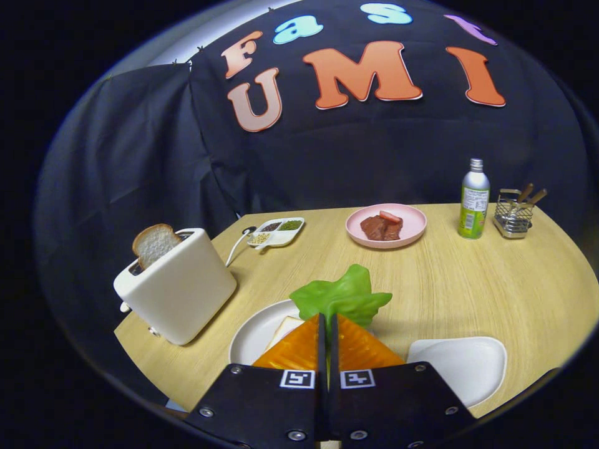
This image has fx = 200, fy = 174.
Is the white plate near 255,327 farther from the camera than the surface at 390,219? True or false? false
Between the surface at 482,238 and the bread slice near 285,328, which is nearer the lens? bread slice near 285,328
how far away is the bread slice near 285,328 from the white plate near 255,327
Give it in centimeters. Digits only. 5.2
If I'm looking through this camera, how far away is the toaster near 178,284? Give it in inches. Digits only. 10.9
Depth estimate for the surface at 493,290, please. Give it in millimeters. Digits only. 205
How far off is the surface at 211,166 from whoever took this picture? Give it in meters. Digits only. 1.029
